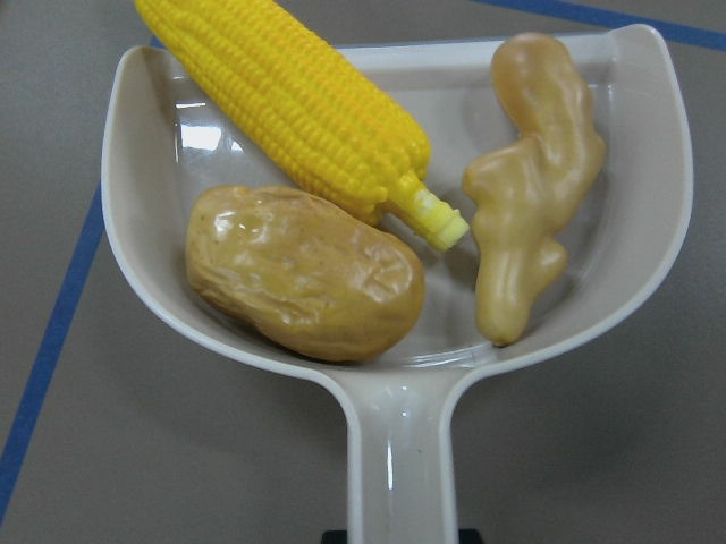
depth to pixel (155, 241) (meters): 0.208
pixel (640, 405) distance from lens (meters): 0.218
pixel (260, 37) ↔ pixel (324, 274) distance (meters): 0.104
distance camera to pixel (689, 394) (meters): 0.219
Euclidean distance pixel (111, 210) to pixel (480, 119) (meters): 0.159
